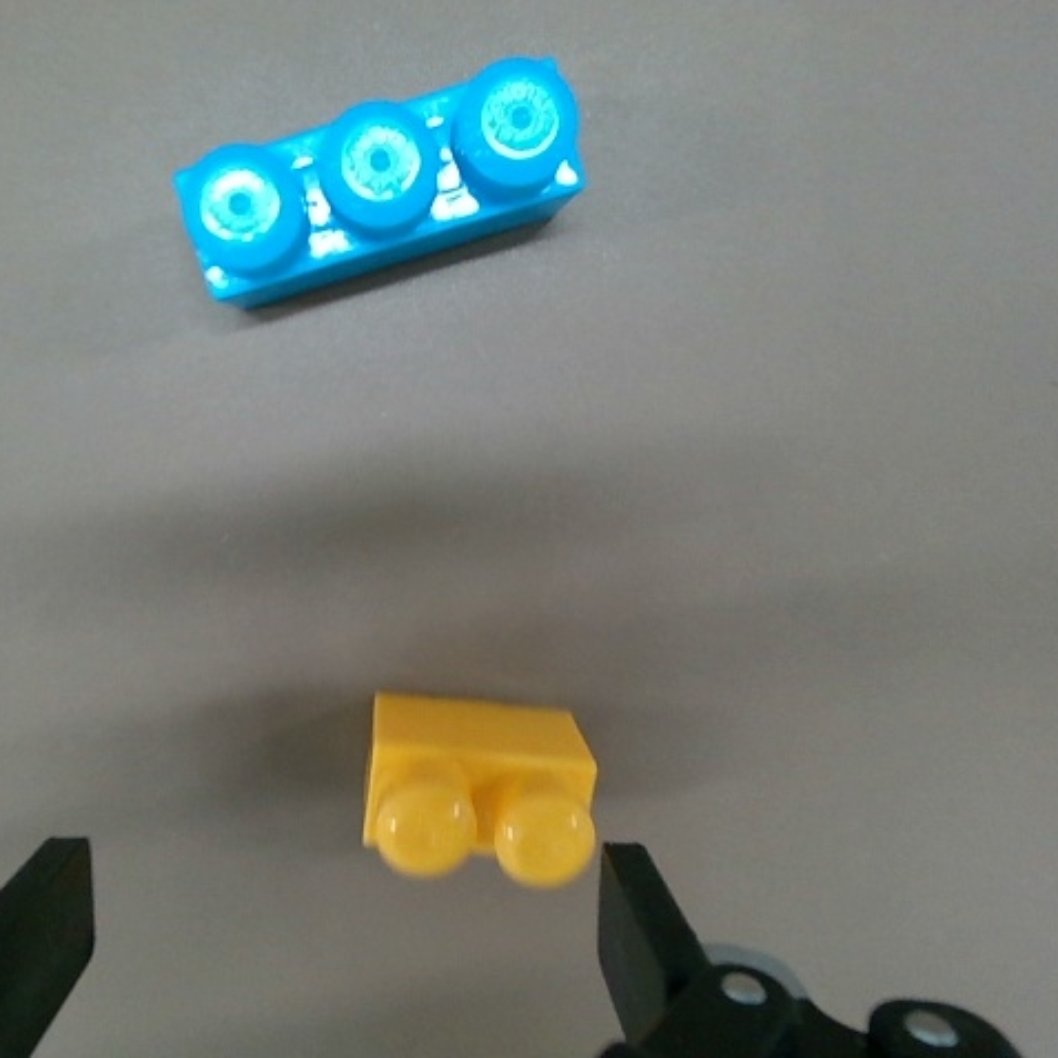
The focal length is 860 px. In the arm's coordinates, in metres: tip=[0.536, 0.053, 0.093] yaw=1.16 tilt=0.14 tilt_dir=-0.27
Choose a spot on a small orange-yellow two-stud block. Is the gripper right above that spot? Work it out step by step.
Small orange-yellow two-stud block: pixel (489, 779)
Where the gripper would land: (363, 661)
Offset right in the picture ≈ 0.034 m
Offset up in the picture ≈ -0.019 m
Picture right, in the arm's axes = (cos(yaw), sin(yaw)) = (cos(1.16), sin(1.16)) = (0.399, 0.917)
Picture up, in the arm's axes = (-sin(yaw), cos(yaw)) = (-0.917, 0.399)
Move = offset right × picture right + offset up × picture up = 0.034 × (0.399, 0.917) + (-0.019) × (-0.917, 0.399) = (0.031, 0.024) m
Target = tip + move = (0.536, 0.053) + (0.031, 0.024) = (0.567, 0.077) m
Length of the move = √(0.031² + 0.024²) = 0.039 m
Lined up (within 0.02 m)? 0.039 ≥ 0.02, so no
